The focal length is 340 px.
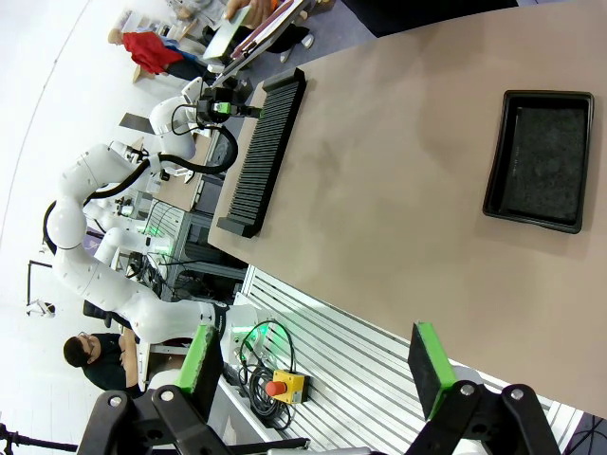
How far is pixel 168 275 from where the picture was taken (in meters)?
1.928

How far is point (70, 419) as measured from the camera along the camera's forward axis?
274.4 cm

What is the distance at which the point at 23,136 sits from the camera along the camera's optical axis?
329.1cm

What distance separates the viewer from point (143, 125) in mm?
2027

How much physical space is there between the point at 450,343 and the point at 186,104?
773 millimetres

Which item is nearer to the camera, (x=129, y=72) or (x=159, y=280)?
(x=159, y=280)

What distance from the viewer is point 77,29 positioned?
3301 millimetres

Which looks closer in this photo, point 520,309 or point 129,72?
point 520,309

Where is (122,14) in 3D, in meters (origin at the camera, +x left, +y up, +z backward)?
(2.523, 3.040, -3.547)

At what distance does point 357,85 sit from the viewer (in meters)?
0.712

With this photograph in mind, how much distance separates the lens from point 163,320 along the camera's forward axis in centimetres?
84.0

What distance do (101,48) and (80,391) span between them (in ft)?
14.526

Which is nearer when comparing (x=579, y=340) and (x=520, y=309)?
(x=579, y=340)

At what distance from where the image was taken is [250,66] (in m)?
3.677

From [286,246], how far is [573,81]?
2.137 ft

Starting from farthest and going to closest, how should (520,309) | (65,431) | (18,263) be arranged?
(18,263) → (65,431) → (520,309)

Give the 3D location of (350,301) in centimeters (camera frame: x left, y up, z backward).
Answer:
(-8.0, -11.9, -58.5)

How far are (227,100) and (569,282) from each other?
0.778 metres

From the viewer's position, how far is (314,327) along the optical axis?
2.815ft

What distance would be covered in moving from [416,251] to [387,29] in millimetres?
547

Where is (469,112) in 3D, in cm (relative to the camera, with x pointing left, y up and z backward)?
(-26.2, 19.4, -47.7)

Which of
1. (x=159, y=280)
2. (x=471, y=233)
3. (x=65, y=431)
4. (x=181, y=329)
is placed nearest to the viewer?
(x=471, y=233)

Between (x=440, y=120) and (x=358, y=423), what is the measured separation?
2.082 feet
